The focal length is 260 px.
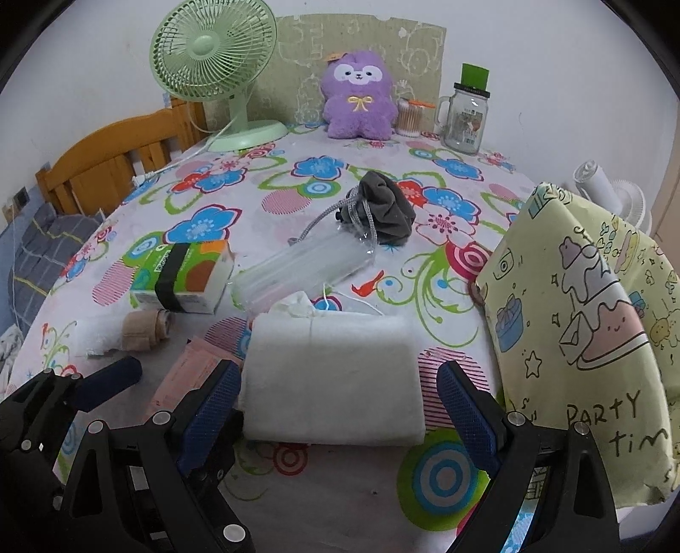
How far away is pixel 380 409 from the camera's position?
0.111 metres

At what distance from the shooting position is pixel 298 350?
123mm

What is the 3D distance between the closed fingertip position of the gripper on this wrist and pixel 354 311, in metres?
0.048

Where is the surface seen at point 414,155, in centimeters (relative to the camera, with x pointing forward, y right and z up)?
(37.2, 12.4, 22.0)

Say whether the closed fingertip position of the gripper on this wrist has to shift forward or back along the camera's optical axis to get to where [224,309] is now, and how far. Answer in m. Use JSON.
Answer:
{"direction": "forward", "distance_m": 0.040}

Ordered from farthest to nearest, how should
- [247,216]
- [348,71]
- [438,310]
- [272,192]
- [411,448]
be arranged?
[348,71] > [272,192] > [247,216] > [438,310] > [411,448]

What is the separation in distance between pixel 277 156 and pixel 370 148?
15.3 centimetres

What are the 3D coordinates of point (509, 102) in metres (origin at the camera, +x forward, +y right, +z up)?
(0.409, 0.419, 0.462)

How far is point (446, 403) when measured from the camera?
0.098 m

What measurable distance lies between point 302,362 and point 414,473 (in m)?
0.081

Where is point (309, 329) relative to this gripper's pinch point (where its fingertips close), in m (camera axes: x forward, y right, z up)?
(0.000, -0.015, 0.018)

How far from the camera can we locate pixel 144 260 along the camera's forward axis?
203mm

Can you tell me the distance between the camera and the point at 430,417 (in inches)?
4.87

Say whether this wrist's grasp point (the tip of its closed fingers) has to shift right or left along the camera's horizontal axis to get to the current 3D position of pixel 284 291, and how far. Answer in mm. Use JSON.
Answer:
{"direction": "left", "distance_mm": 38}

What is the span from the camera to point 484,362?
14.4 cm

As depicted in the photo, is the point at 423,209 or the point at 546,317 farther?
the point at 423,209

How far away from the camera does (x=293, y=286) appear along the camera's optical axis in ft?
0.582

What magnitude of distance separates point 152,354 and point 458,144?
1.806 feet

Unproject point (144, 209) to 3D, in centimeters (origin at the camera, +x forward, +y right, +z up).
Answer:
(27.3, -26.3, 11.3)

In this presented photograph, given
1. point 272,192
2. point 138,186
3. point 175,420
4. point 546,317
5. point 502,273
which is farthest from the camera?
point 138,186

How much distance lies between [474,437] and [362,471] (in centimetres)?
6.3

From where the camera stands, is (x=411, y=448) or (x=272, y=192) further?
(x=272, y=192)

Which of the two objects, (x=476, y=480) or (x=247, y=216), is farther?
(x=247, y=216)

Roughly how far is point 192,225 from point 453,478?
0.303 m

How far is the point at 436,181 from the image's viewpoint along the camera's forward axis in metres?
0.308

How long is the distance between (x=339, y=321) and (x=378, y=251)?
0.311 feet

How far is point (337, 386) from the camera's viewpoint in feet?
0.376
